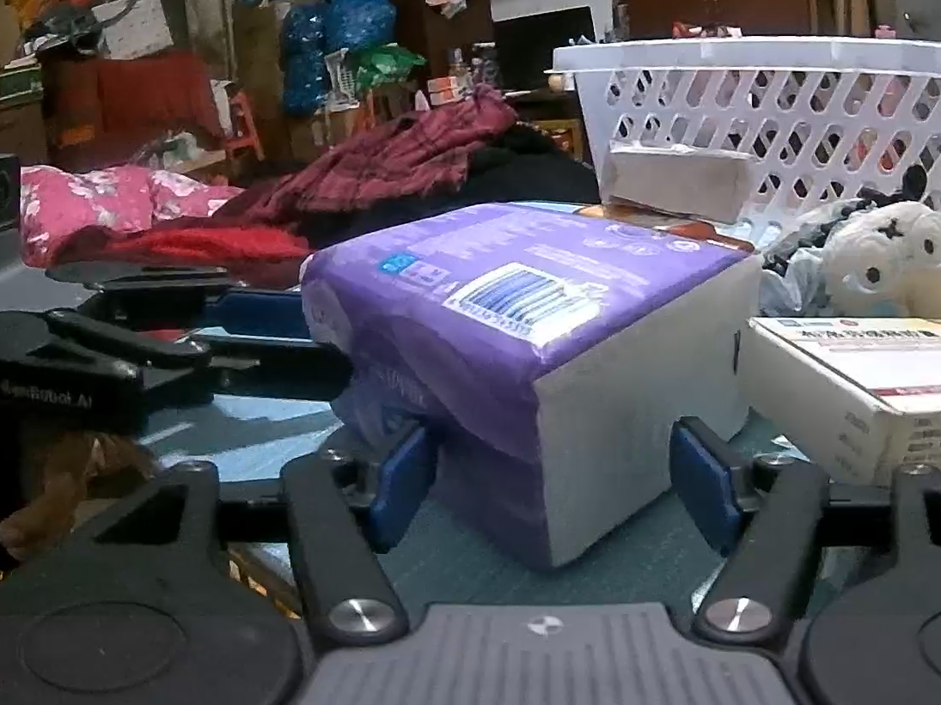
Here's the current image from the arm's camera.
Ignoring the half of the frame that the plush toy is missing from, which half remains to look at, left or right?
Right
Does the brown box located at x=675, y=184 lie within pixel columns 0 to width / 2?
No
